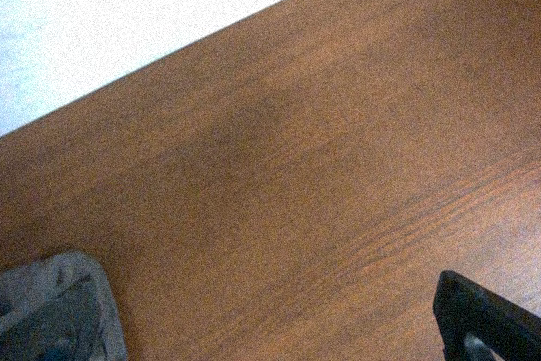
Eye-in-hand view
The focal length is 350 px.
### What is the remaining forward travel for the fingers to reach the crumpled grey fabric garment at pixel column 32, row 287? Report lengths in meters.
0.218

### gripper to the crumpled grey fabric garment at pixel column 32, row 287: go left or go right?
left

